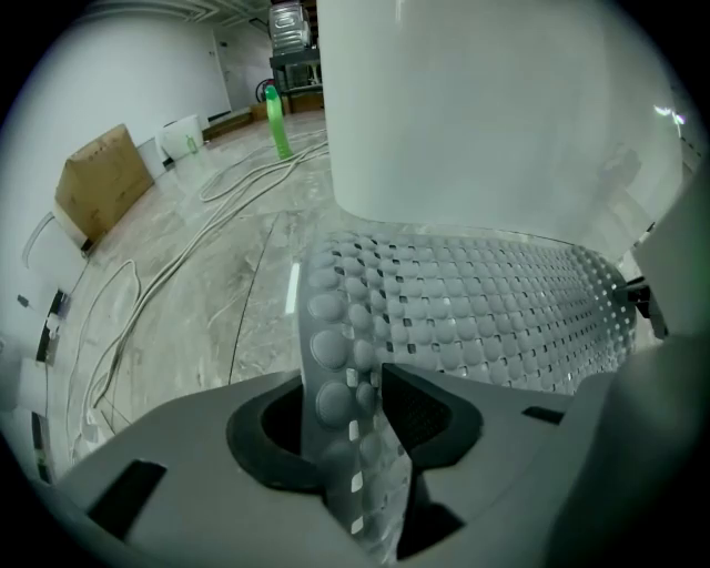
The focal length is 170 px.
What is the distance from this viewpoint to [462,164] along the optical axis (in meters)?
0.179

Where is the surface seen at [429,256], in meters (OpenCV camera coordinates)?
(0.078, -0.027, 0.167)

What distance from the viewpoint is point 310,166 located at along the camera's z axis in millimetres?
388

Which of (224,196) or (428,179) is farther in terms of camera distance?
(224,196)

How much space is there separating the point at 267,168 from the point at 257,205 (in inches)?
9.05

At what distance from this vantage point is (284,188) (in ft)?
1.080

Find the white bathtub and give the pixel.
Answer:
[499,110]

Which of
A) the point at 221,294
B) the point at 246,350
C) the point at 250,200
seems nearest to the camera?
the point at 246,350

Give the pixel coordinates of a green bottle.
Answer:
[275,121]

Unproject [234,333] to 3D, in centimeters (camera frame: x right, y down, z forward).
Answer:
(-13.9, 5.9, 16.3)

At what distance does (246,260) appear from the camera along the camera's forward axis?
0.721 feet

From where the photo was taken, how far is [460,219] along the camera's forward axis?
246mm

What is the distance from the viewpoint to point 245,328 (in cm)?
16.6

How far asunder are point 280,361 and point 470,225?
349 millimetres

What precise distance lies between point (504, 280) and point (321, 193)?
33.3cm

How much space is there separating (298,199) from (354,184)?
0.132 meters

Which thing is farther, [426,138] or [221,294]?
[221,294]

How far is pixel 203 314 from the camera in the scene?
6.84 inches

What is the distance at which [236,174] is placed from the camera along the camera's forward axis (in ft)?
1.358
